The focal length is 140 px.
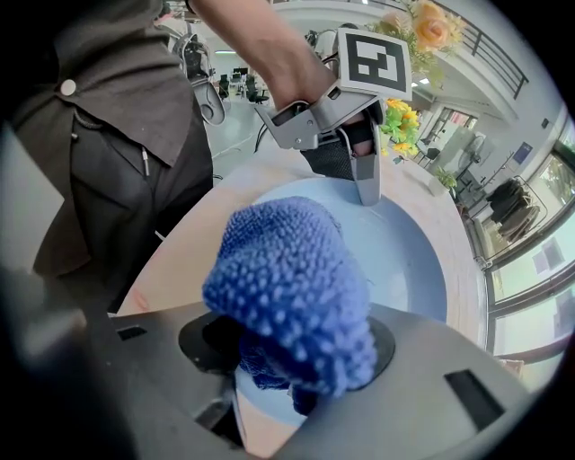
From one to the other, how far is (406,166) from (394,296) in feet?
1.319

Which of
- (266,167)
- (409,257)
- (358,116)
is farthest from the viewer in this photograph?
(266,167)

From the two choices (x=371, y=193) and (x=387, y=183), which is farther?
(x=387, y=183)

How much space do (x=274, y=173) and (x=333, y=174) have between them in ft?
0.299

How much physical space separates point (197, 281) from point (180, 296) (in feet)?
0.079

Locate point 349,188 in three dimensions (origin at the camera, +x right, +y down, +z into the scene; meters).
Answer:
(0.081, -0.051, 0.165)

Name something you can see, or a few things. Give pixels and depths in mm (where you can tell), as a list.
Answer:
- cloth (293,288)
- plate (408,257): 143 mm

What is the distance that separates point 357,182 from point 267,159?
15.9 cm

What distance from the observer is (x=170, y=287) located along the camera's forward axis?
10.9cm

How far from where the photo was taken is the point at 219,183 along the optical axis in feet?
0.615

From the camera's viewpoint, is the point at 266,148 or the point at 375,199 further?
the point at 266,148

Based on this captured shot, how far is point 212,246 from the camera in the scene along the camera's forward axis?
0.137m

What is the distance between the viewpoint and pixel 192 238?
140mm

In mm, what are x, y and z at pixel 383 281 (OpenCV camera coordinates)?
(115, 65, 136)

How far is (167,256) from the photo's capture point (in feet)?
0.408

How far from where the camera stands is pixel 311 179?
157mm

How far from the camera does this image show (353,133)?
0.390 feet

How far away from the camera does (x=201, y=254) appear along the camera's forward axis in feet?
0.430
